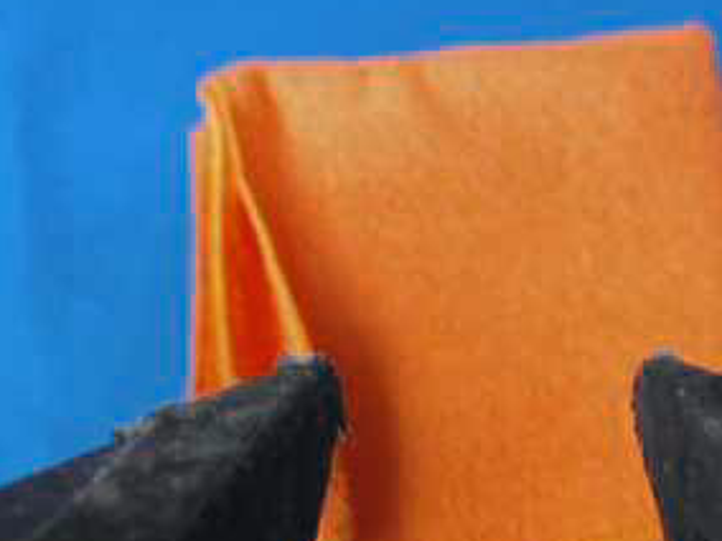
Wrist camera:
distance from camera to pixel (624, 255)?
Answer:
40.9 cm
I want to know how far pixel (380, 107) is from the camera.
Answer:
44.2 cm
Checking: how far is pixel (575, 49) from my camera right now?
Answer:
44.5 cm
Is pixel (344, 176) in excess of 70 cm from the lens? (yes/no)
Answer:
No
